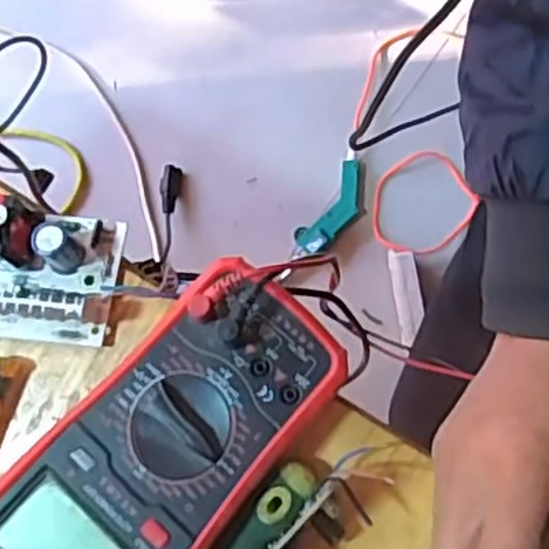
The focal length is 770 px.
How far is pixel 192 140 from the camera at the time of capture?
100.9 centimetres

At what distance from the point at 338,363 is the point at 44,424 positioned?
0.511 ft

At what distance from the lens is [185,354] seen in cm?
38.1

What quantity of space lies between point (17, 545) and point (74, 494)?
30 mm

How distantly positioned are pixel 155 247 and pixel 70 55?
0.295 metres

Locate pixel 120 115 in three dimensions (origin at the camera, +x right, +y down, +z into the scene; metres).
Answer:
(-0.204, -0.213, 1.027)

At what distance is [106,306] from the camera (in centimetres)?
42.1

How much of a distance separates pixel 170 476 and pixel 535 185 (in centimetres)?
21.5

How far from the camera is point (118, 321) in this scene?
426 mm

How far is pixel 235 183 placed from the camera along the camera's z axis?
992mm

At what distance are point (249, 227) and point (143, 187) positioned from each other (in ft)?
0.488

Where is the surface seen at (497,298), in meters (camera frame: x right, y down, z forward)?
(0.112, 0.011, 0.388)

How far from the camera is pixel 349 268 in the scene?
942 millimetres

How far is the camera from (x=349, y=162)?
964 millimetres

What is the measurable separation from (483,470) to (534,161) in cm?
14.2

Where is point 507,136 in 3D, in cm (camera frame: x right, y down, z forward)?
(11.4, -6.8, 36.6)

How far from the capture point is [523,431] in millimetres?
331

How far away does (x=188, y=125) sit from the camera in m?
1.014
